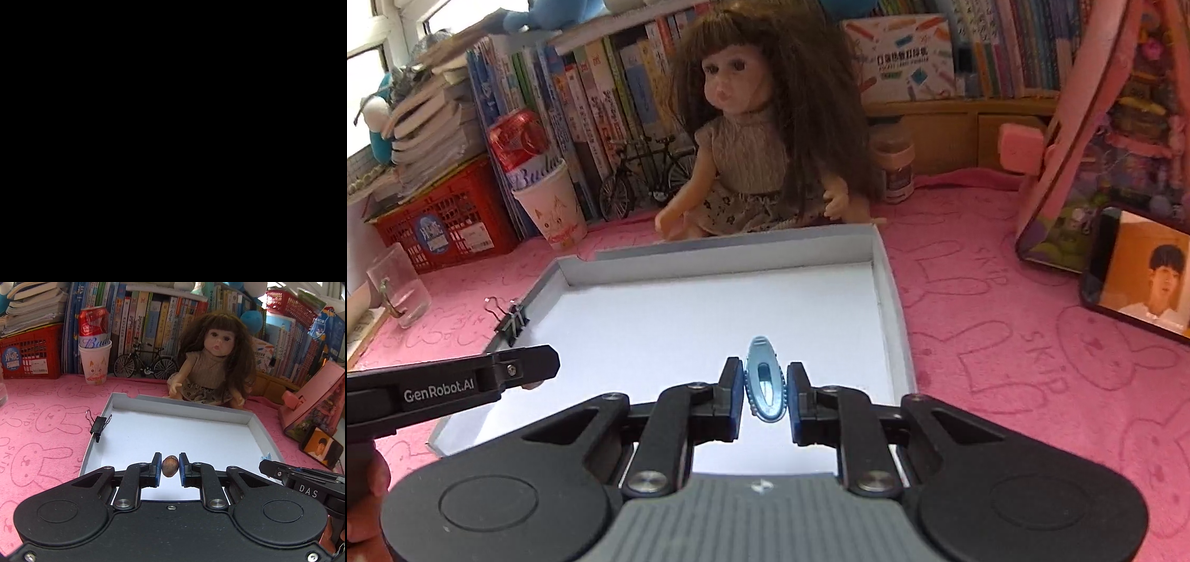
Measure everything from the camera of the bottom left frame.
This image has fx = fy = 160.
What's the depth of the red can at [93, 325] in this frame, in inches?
The camera is 9.8 in from the red can at [93, 325].
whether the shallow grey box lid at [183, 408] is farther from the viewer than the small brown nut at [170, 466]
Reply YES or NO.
YES
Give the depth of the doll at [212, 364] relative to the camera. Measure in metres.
The doll at [212, 364] sits about 0.330 m away.
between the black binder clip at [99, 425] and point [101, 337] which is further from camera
Point [101, 337].
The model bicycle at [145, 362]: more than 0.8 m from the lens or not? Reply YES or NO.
NO
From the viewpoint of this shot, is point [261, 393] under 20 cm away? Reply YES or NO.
NO
